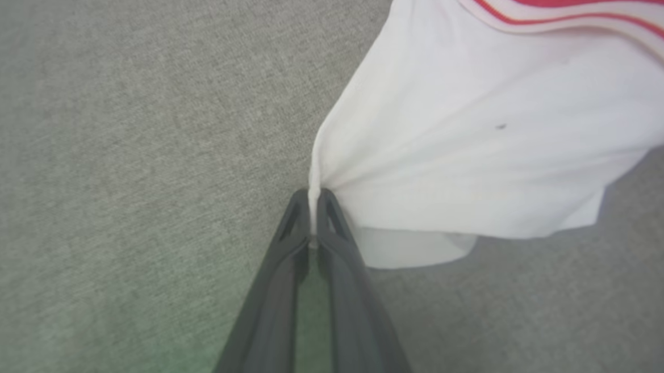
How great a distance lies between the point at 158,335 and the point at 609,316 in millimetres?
153

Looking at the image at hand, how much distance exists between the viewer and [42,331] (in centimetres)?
8.9

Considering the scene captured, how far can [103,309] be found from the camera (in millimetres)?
91

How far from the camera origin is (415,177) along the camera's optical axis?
97 mm

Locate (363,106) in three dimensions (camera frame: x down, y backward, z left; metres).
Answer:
(-0.030, -0.103, -0.012)

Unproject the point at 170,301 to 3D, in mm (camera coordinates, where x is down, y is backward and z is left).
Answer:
(39, -92, 54)

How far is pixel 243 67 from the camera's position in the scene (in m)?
0.11

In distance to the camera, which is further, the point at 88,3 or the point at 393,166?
the point at 88,3

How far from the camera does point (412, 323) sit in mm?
92

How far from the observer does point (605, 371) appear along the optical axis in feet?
0.30

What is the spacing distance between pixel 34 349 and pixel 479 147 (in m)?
0.17

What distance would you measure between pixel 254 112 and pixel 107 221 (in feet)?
0.22

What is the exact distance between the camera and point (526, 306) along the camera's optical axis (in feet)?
0.31

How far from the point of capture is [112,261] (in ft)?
0.31

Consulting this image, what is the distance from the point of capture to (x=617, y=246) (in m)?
0.10

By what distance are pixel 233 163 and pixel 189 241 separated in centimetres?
3.1

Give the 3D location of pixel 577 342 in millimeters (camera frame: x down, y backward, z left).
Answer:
(52, -92, -82)

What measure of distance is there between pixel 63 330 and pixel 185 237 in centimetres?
5.2

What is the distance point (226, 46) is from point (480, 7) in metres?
0.11

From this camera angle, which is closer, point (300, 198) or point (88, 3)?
point (300, 198)

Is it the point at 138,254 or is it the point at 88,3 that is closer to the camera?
the point at 138,254
